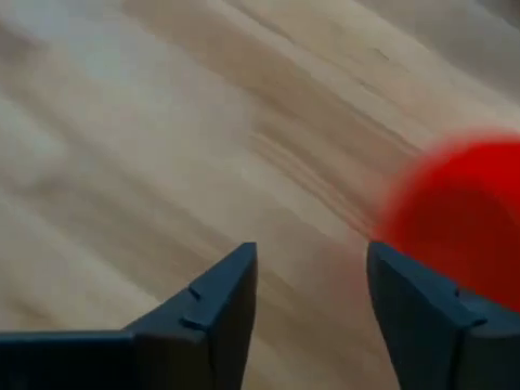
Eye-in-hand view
1. How big is the gap between the gripper tips and the red mini bowl seen at (x=498, y=216), in centimetres? No need to be exact. Say it as you would aloud.
Fifteen centimetres.
